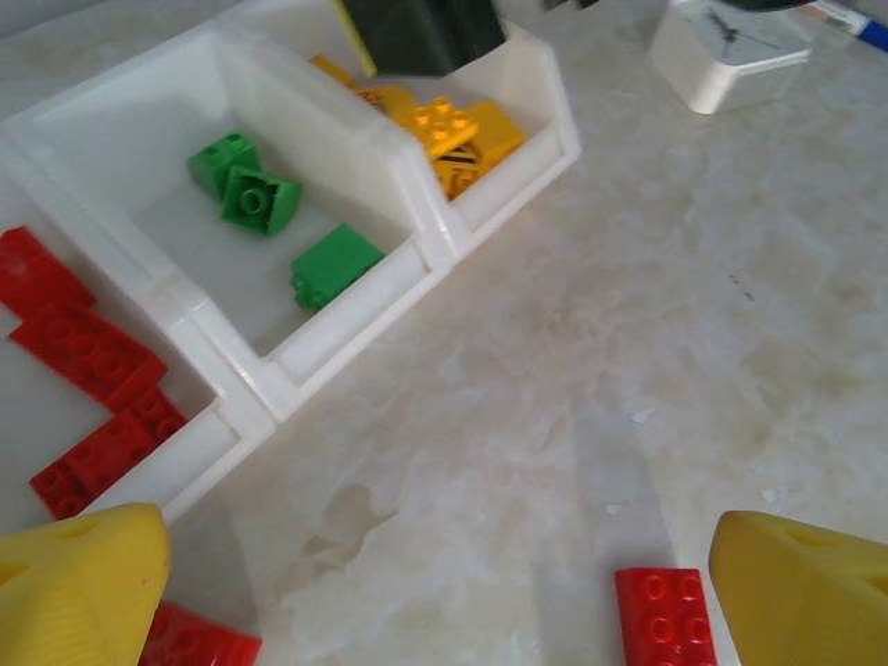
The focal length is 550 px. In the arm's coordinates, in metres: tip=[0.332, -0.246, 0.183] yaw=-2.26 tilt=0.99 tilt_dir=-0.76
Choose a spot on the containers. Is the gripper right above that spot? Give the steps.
Containers: at (355, 328)
Where the gripper would land: (400, 607)
Offset right in the picture ≈ -0.027 m
Offset up in the picture ≈ 0.118 m
Picture right, in the arm's axes = (cos(yaw), sin(yaw)) = (cos(-2.26), sin(-2.26)) = (-0.636, -0.772)
Picture up, in the arm's axes = (-sin(yaw), cos(yaw)) = (0.772, -0.636)
Move = offset right · picture right + offset up · picture up = -0.027 · (-0.636, -0.772) + 0.118 · (0.772, -0.636) = (0.108, -0.054) m
New position = tip + move = (0.332, -0.246) + (0.108, -0.054) = (0.440, -0.300) m
Distance to move = √(0.108² + (-0.054)²) = 0.121 m
Lined up (within 0.02 m)? 0.121 ≥ 0.02, so no
